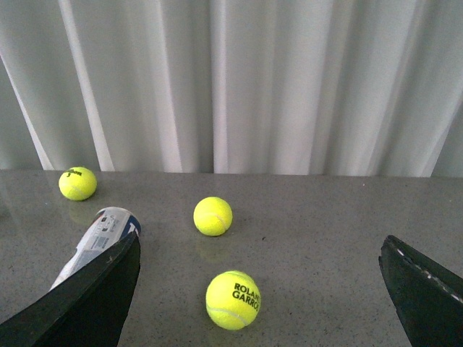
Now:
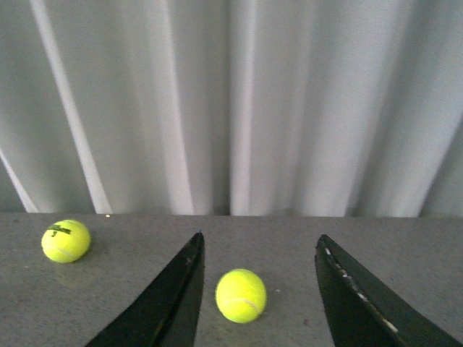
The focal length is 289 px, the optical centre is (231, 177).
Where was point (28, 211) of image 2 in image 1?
[44, 168]
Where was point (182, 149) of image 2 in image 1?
[172, 112]
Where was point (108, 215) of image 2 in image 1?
[110, 172]
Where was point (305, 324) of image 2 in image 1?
[263, 239]
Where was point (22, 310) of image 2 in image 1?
[44, 229]
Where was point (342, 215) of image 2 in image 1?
[306, 172]
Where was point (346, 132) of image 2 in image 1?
[304, 99]
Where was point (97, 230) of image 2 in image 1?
[101, 182]
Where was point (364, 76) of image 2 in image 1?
[313, 52]
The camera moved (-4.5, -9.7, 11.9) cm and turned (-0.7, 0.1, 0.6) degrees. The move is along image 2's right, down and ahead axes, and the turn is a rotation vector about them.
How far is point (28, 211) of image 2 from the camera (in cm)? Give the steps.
In image 1: (44, 168)
Lens distortion: small
Corrected for the turn = (44, 168) rotated by (0.7, -0.1, -0.6) degrees = (43, 166)
Disparity in y = 166 - 211 = -45 px
Pixels from centre = 166 - 177 = -11 px
Depth = (focal length · move down - pixels from centre · move ahead) / disparity = (289 · (-9.7) - (-11) · 11.9) / (-45) = (-2803.3 - (-130.9)) / (-45) = -2672.4 / (-45) = 59.4 cm
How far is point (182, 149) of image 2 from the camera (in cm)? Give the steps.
In image 1: (172, 112)
Lens distortion: small
Corrected for the turn = (172, 112) rotated by (0.7, -0.1, -0.6) degrees = (171, 109)
Disparity in y = 109 - 149 = -40 px
Pixels from centre = 109 - 177 = -68 px
Depth = (focal length · move down - pixels from centre · move ahead) / disparity = (289 · (-9.7) - (-68) · 11.9) / (-40) = (-2803.3 - (-809.2)) / (-40) = -1994.1 / (-40) = 49.9 cm
